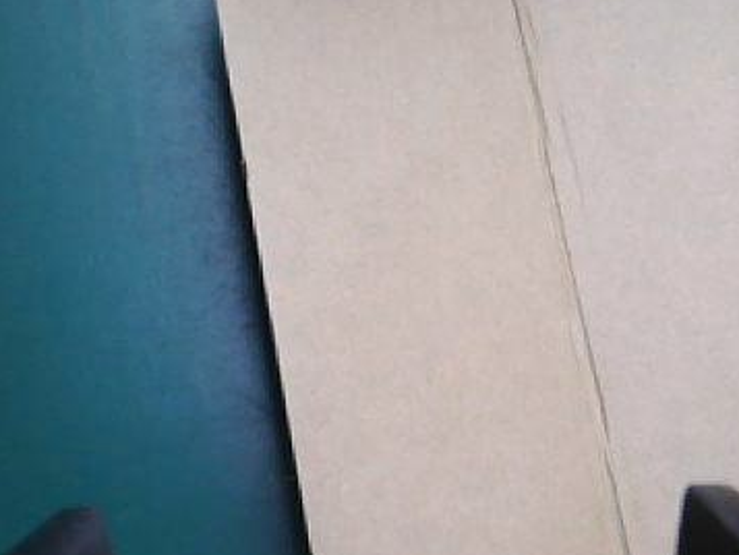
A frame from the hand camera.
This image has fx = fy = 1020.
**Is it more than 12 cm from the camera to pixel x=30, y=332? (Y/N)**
Y.

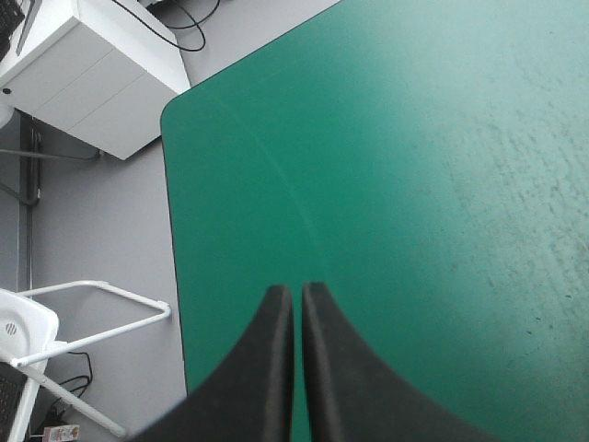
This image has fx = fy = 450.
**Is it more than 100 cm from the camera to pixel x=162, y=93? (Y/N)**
Y.

